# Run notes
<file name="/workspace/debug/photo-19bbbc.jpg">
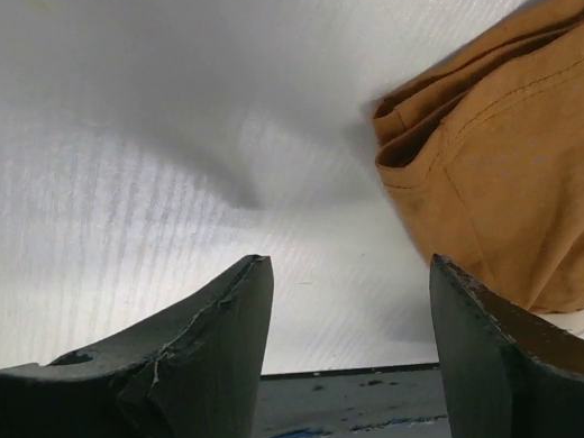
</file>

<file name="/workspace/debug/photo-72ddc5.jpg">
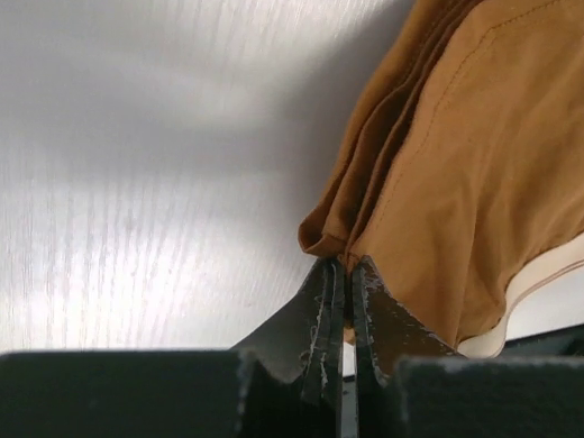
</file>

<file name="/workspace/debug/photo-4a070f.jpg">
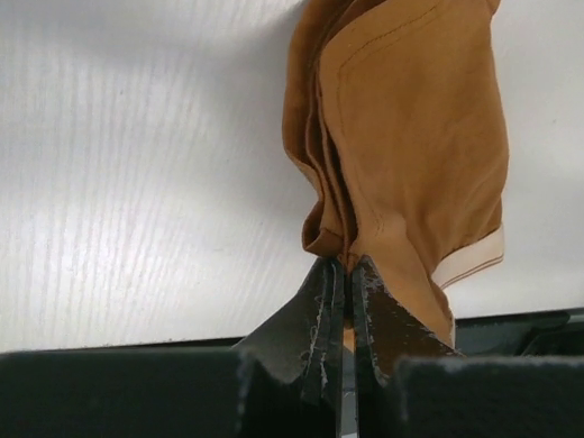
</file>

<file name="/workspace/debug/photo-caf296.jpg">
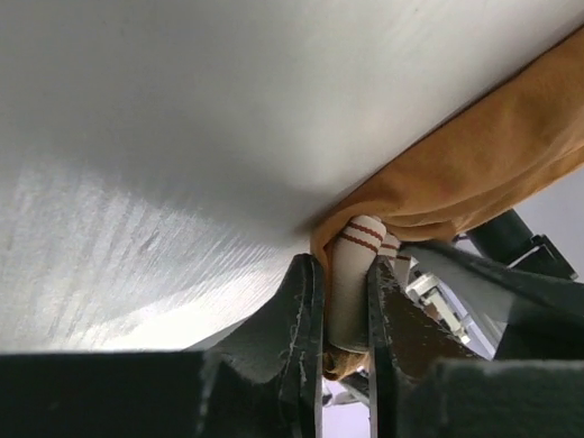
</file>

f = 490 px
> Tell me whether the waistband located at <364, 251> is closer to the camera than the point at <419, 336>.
no
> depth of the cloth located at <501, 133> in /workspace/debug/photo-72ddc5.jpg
about 19.9 cm
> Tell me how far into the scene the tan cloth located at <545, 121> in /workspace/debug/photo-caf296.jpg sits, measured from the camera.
about 13.5 cm
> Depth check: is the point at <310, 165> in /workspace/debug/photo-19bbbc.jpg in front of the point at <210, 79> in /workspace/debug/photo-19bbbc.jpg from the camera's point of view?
no
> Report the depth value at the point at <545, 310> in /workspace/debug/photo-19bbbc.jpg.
about 25.3 cm
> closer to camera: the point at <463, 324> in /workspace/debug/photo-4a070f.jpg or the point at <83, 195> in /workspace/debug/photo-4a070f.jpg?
the point at <83, 195> in /workspace/debug/photo-4a070f.jpg
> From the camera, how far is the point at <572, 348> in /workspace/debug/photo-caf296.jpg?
about 18.5 cm
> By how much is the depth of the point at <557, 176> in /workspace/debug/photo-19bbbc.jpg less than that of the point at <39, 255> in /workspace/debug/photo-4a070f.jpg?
3.8 cm
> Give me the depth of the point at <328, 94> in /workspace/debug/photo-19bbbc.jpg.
about 13.7 cm
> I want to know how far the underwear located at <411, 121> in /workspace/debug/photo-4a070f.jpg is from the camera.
about 23.1 cm
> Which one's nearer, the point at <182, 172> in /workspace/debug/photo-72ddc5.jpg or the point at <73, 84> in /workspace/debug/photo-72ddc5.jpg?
the point at <73, 84> in /workspace/debug/photo-72ddc5.jpg
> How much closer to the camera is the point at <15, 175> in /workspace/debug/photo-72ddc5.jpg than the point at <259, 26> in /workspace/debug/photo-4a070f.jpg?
4.6 cm
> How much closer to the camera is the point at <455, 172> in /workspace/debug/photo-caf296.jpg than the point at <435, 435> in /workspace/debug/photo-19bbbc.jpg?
23.9 cm
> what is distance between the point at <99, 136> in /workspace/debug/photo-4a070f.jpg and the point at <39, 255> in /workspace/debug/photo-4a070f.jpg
about 6.1 cm
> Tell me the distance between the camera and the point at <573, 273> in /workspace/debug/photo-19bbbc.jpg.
about 22.8 cm
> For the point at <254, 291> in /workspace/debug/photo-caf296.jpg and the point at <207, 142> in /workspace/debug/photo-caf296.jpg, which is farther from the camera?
the point at <254, 291> in /workspace/debug/photo-caf296.jpg
